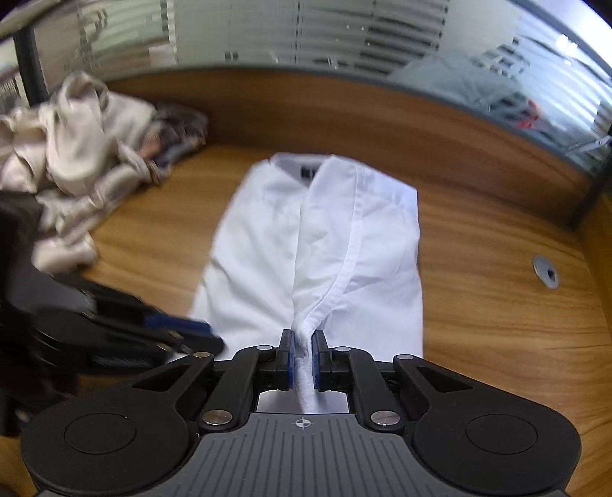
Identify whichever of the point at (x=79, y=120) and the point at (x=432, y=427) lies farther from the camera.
The point at (x=79, y=120).
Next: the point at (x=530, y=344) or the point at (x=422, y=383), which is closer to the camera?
The point at (x=422, y=383).
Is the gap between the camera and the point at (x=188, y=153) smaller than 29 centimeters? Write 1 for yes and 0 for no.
0
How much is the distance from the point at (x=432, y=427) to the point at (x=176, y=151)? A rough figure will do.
47 centimeters.
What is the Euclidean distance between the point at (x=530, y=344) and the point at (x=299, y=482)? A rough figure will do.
37 centimeters.
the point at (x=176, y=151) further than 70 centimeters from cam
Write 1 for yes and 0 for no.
0
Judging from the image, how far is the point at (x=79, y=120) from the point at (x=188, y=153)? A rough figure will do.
21 centimeters.
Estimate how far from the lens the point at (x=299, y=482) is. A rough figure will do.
4 centimeters.
